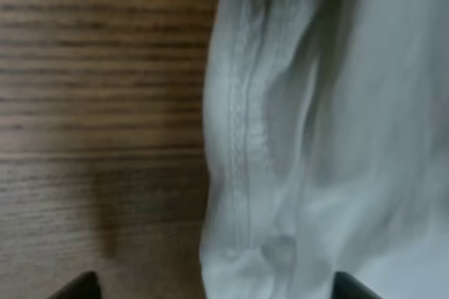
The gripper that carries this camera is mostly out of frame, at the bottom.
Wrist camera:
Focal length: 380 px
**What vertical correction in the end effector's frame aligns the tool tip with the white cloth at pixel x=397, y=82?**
51 millimeters up.

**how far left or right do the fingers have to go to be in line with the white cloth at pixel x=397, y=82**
40 millimeters right.

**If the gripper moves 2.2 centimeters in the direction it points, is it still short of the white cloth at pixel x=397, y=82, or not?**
No.

